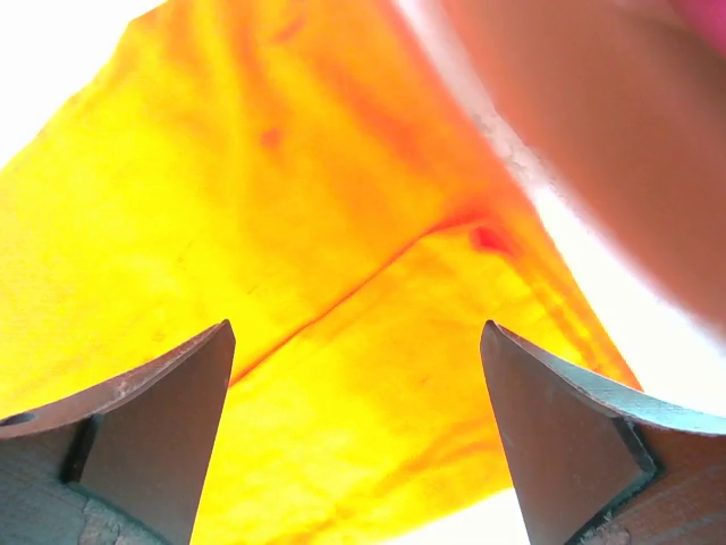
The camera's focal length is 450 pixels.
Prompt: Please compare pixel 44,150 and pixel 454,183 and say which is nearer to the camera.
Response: pixel 454,183

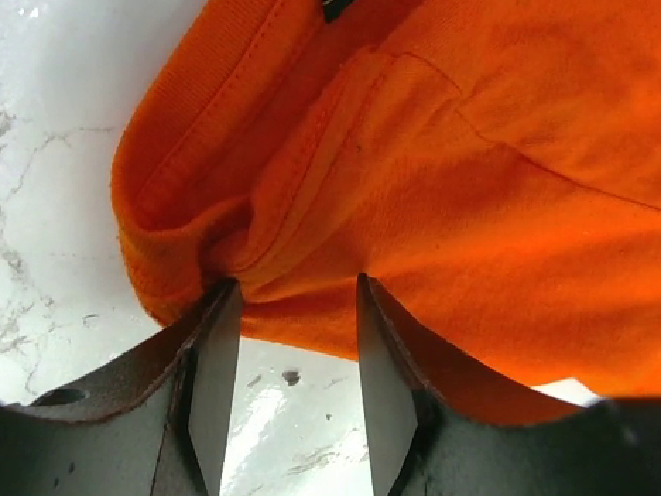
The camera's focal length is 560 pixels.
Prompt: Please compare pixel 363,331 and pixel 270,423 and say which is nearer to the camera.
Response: pixel 363,331

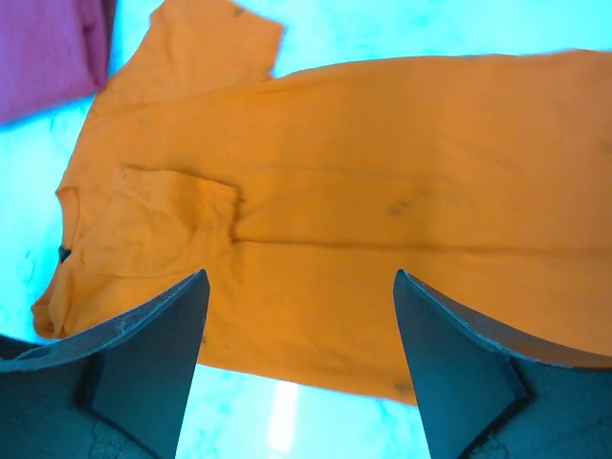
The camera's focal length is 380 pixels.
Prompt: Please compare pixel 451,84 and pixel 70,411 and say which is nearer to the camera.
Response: pixel 70,411

